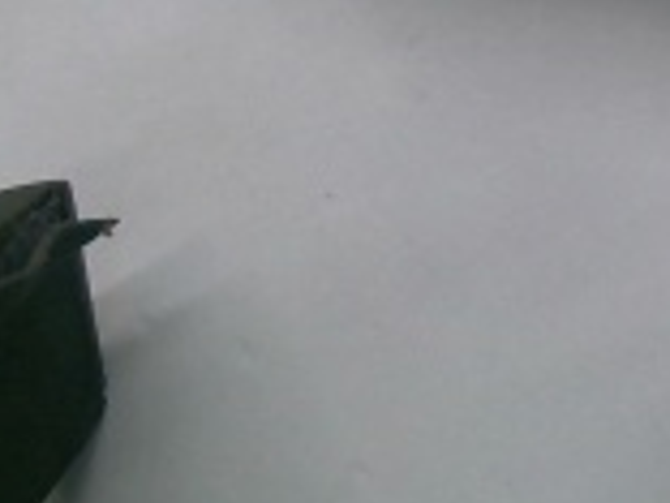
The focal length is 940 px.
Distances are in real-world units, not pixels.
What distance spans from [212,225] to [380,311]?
2.2 centimetres

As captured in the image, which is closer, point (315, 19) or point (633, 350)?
point (633, 350)

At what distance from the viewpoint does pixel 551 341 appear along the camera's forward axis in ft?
0.317

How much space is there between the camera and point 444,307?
0.100 m

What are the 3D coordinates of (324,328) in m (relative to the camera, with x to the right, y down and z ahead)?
(-0.001, 0.008, 0.101)

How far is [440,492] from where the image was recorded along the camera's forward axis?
0.305 feet

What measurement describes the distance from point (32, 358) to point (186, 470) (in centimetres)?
2.4

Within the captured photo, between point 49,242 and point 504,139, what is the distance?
0.050m

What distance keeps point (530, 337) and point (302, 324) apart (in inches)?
0.95

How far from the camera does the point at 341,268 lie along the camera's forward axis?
103 mm

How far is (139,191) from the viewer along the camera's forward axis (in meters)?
0.110

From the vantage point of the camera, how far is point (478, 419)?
0.095m

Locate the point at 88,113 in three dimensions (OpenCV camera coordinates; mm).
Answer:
(-28, -16, 115)

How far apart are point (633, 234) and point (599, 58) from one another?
0.91 inches

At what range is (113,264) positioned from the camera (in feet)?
0.353

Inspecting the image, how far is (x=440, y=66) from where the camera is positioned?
0.111m

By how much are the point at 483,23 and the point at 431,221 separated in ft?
0.088

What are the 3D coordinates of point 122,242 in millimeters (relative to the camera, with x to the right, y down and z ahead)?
(-23, -1, 108)

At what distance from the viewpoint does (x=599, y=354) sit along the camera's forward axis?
0.313 feet
